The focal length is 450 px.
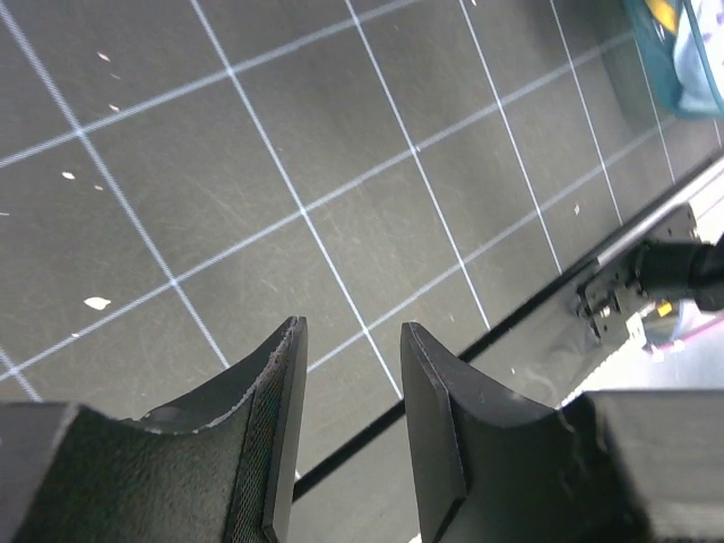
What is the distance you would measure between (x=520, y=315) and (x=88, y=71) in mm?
398

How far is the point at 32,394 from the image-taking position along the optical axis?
10.64 inches

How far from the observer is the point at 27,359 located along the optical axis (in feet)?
0.879

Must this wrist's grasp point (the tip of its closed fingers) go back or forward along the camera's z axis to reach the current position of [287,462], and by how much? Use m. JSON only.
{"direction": "back", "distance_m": 0.043}

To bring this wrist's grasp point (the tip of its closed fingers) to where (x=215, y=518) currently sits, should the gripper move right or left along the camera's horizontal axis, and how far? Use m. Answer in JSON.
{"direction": "left", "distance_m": 0.017}

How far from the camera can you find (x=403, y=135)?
1.199ft

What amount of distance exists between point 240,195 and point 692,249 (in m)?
0.433

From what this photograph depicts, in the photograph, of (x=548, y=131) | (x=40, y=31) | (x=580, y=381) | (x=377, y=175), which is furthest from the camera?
(x=580, y=381)

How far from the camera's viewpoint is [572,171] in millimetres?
450

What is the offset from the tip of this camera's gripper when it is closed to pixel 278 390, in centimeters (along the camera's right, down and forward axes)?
(-1.5, 0.7, -5.5)

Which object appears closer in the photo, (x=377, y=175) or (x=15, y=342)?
(x=15, y=342)

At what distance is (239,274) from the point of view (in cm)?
31.8

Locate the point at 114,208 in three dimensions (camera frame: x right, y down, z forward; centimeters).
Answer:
(-15.9, -4.2, 28.2)

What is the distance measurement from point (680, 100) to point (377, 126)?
0.387 meters

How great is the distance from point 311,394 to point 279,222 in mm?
135

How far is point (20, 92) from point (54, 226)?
0.080 metres

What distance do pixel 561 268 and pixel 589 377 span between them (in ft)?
0.410

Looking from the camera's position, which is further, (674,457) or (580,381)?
(580,381)

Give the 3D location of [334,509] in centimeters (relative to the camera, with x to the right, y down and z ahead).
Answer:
(-2.3, 19.1, 35.9)

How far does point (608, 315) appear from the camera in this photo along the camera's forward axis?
46.8cm

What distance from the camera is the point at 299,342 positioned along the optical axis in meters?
0.125

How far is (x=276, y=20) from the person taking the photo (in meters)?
0.316

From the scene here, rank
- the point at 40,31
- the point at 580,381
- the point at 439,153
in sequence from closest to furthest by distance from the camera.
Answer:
the point at 40,31 → the point at 439,153 → the point at 580,381

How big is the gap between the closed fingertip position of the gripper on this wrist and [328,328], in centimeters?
20.3

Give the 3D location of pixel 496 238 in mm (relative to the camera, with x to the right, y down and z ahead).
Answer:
(124, -33, 414)

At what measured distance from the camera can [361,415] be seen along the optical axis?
0.367 metres
